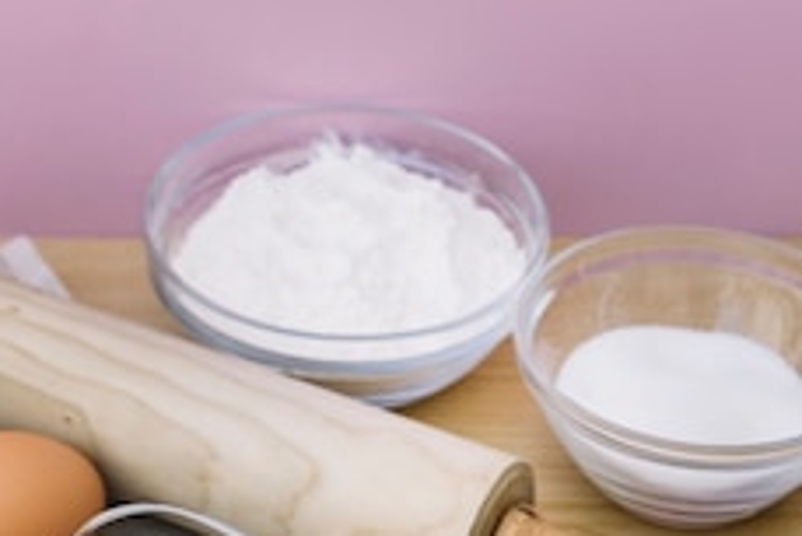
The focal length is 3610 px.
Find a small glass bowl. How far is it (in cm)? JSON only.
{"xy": [344, 352], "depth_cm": 104.8}
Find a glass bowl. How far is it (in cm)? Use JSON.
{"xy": [344, 246], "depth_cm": 106.9}
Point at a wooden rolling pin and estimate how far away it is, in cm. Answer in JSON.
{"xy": [173, 418], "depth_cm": 100.4}
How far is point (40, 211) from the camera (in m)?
1.140
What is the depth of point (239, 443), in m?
0.995
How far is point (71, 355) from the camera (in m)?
1.025
